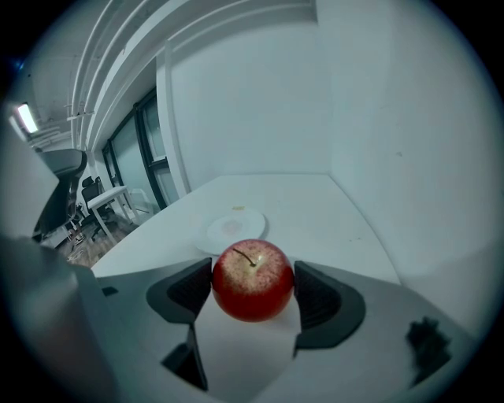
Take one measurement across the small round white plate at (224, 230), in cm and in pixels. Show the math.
Real span: about 16.8 cm
Edges: (195, 244), (263, 216)
Span in pixels = sqrt((263 - 195)^2 + (244 - 216)^2) = 74 px
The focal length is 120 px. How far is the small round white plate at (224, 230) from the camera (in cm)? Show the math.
Distance = focal length * real span / span in pixels = 120 * 16.8 / 74 = 27.2 cm
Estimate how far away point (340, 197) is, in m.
0.326
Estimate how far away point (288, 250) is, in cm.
20.1
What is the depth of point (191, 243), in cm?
23.5
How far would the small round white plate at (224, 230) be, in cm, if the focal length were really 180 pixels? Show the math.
Distance = focal length * real span / span in pixels = 180 * 16.8 / 74 = 40.9 cm
